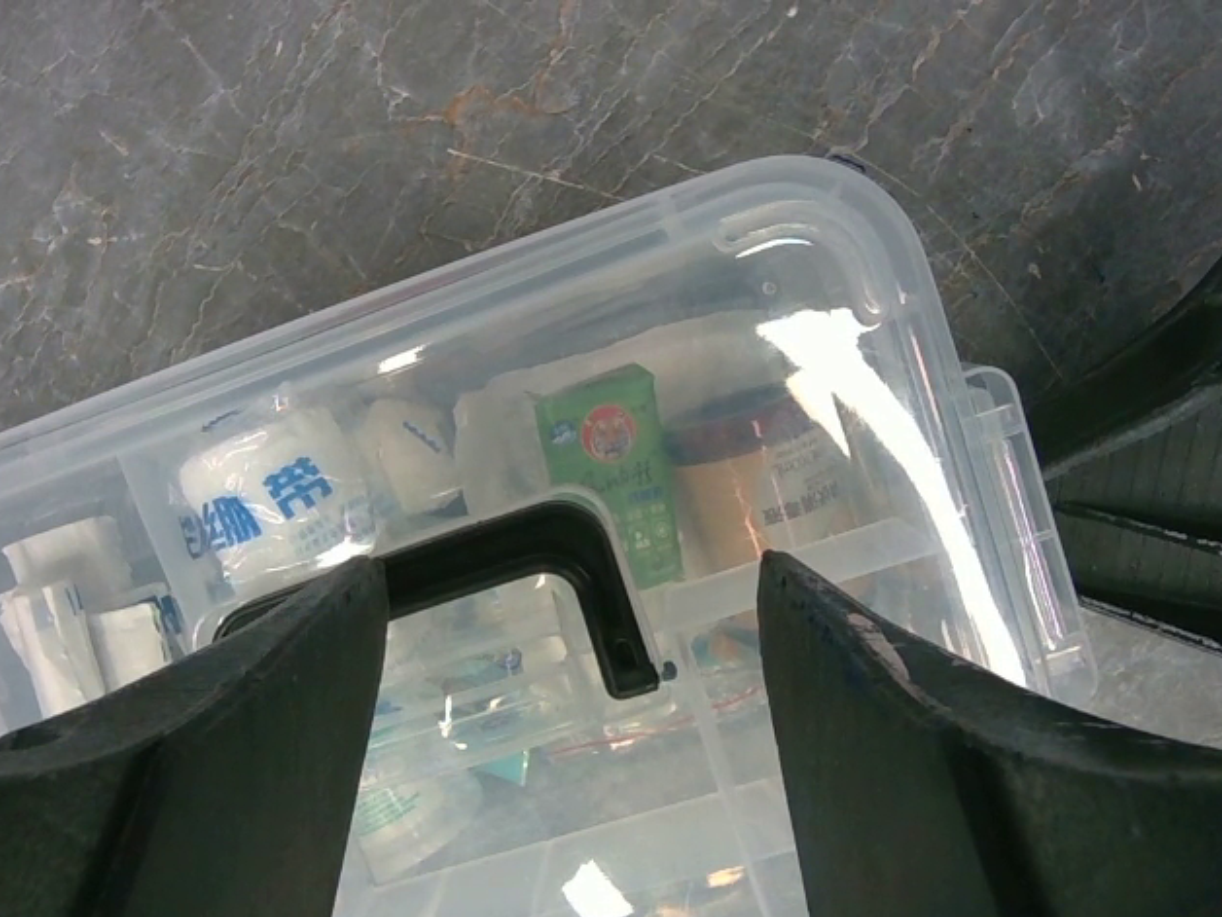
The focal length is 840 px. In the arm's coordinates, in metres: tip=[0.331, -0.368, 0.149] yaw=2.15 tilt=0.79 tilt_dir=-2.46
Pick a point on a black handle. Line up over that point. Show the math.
Black handle: pixel (539, 540)
Going straight down, the gripper lands at: (569, 574)
Error right in the picture ≈ -0.006 m
Error up in the picture ≈ 0.006 m
Picture right, in the arm's axes = (cos(yaw), sin(yaw)) = (cos(2.15), sin(2.15)) = (-0.547, 0.837)
Picture up, in the arm's axes = (-sin(yaw), cos(yaw)) = (-0.837, -0.547)
Move = error right × picture right + error up × picture up = -0.006 × (-0.547, 0.837) + 0.006 × (-0.837, -0.547) = (-0.002, -0.008) m
Goal = tip + move = (0.331, -0.368) + (-0.002, -0.008) = (0.329, -0.376) m
Length of the move = √((-0.002)² + (-0.008)²) = 0.008 m
Lined up to begin with (within 0.02 m)? 0.008 < 0.02, so yes
